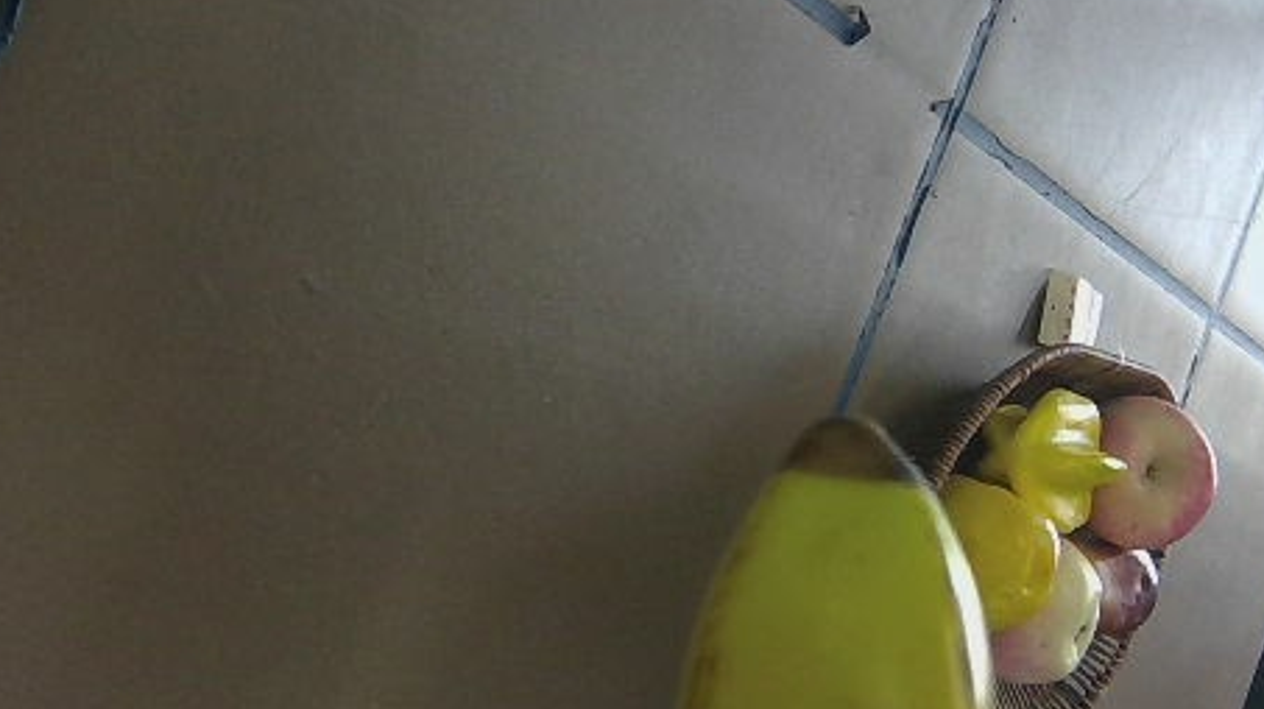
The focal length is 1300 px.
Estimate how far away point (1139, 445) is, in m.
0.70
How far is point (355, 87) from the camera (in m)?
0.37
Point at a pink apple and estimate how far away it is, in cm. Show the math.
Location: (1162, 495)
Endpoints: (1149, 547), (1163, 400)
Apparent size = sqrt((1163 - 1149)^2 + (547 - 400)^2) = 148 px
Real size: about 8.0 cm
Distance from the camera = focal length * real size / apparent size = 1300 * 8.0 / 148 = 70.3 cm
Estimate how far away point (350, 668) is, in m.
0.42
